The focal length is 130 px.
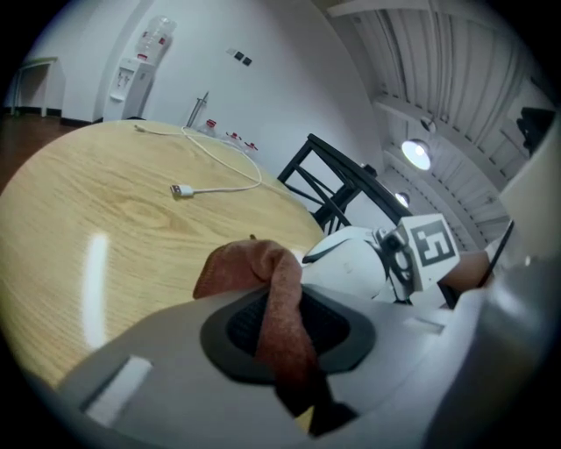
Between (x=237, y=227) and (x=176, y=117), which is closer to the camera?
(x=237, y=227)

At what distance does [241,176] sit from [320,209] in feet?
4.326

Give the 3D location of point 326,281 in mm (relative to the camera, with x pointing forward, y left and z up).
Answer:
(114, -42, -59)

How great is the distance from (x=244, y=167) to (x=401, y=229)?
1.129 ft

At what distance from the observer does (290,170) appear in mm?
814

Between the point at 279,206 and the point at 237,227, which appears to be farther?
the point at 279,206

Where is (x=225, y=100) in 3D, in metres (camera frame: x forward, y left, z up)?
(1.110, 0.619, 1.310)

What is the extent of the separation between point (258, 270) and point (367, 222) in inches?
157.71

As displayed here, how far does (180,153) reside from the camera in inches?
7.25

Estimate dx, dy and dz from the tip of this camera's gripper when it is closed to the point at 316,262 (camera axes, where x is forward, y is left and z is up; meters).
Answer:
(0.027, -0.029, 0.005)

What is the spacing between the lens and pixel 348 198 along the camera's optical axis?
1.373 m

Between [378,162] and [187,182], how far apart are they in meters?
4.339

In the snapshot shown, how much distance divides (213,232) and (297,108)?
2.023m

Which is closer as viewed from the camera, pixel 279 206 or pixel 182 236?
pixel 182 236

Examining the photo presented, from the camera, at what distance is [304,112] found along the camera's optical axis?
1543mm

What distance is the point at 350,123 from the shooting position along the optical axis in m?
1.879

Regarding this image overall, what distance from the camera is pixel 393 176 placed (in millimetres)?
3327

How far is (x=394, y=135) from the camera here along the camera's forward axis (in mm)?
2208

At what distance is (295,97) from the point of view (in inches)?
52.95

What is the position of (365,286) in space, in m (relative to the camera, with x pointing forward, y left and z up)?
(0.098, -0.075, -0.060)

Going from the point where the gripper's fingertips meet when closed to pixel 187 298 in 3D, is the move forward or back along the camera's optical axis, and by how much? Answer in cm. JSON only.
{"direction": "back", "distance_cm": 3.3}

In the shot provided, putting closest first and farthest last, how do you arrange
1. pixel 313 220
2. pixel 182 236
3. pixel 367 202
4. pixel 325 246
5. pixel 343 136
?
pixel 182 236 < pixel 325 246 < pixel 313 220 < pixel 343 136 < pixel 367 202

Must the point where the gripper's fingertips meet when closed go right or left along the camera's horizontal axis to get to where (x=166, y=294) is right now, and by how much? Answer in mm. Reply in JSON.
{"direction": "left", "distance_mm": 90}

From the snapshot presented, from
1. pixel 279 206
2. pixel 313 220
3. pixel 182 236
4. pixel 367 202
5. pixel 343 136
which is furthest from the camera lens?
pixel 367 202

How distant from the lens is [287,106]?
4.633 feet

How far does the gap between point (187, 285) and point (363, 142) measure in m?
3.321

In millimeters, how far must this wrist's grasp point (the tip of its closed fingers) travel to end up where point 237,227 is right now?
96
